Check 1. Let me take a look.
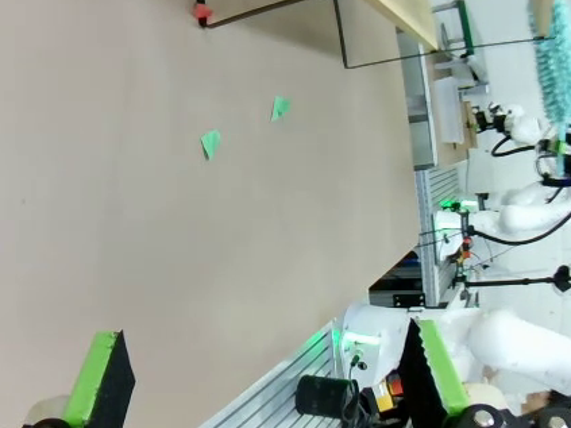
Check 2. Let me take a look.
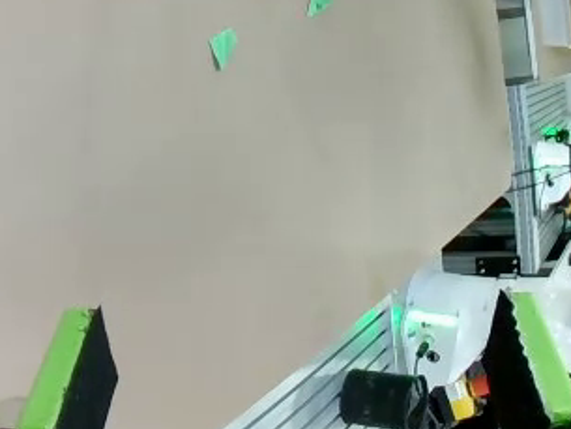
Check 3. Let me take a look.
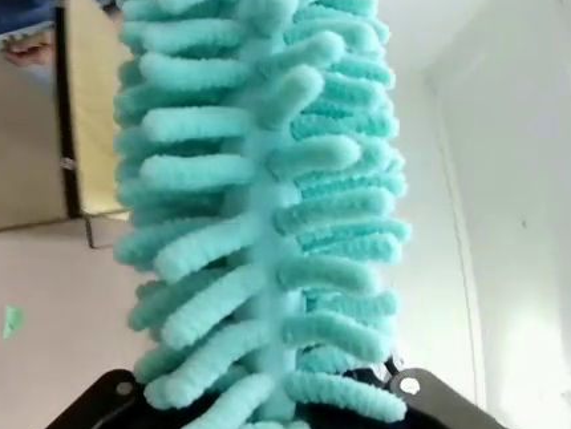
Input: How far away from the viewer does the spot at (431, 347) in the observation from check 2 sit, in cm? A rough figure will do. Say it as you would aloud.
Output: One hundred six centimetres.
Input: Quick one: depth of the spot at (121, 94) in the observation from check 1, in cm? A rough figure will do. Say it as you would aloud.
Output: Thirty-six centimetres.
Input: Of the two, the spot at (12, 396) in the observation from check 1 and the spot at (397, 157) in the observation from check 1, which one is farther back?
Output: The spot at (397, 157) in the observation from check 1.
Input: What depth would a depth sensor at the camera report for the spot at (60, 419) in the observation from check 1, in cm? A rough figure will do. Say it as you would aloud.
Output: Ten centimetres.
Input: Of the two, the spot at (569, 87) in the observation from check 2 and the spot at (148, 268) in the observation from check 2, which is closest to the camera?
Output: The spot at (148, 268) in the observation from check 2.
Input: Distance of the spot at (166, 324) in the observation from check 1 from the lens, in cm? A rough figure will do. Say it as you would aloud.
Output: Forty centimetres.
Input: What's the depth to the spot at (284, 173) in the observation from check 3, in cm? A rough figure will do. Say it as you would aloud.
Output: Nine centimetres.
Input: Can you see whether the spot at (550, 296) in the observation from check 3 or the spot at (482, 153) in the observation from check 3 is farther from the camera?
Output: The spot at (482, 153) in the observation from check 3.
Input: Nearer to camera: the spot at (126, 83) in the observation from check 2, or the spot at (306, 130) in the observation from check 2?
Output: The spot at (126, 83) in the observation from check 2.
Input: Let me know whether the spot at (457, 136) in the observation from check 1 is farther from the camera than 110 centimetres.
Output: Yes.
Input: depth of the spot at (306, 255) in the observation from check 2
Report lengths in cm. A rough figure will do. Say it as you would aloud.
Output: Fifty-six centimetres.
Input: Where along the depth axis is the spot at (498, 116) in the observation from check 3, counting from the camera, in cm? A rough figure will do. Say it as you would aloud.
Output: Two hundred sixty-six centimetres.
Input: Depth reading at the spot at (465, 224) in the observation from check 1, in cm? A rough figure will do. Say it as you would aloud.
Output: Two hundred twenty-two centimetres.
